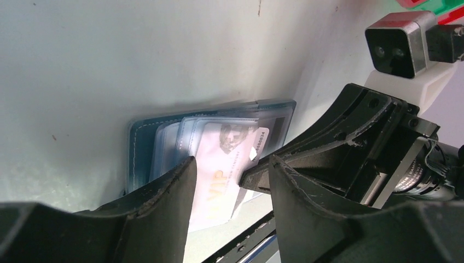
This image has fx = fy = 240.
From the tips of the fingers, how far is it to the white credit card located at (227, 139) (cm)? Digits only.
1.6
